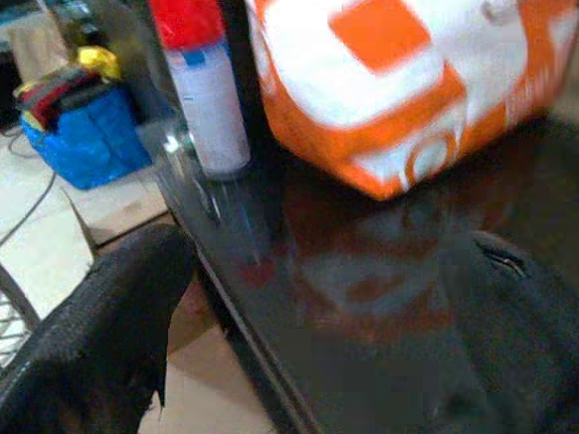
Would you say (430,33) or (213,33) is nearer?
(430,33)

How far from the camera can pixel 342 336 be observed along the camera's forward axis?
285mm

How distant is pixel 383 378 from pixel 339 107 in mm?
203

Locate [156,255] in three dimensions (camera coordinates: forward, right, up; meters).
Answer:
(0.081, -0.027, -0.008)

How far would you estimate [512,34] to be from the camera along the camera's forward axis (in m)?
0.326

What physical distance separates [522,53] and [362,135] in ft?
0.511

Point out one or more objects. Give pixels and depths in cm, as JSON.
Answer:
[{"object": "spray can", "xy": [205, 89], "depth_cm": 37.3}]

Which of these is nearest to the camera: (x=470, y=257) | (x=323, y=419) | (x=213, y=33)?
(x=470, y=257)

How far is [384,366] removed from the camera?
264 millimetres

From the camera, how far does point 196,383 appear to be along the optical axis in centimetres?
87.6

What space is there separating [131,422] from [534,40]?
1.334 feet

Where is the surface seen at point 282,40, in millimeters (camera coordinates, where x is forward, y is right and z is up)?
(312, -6, 137)

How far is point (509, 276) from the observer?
0.075m

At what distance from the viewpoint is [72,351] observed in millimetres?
58

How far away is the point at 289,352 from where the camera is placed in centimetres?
28.5

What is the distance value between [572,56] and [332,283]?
346 millimetres

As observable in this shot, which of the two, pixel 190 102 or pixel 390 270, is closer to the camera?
pixel 390 270

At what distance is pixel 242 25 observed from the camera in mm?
380
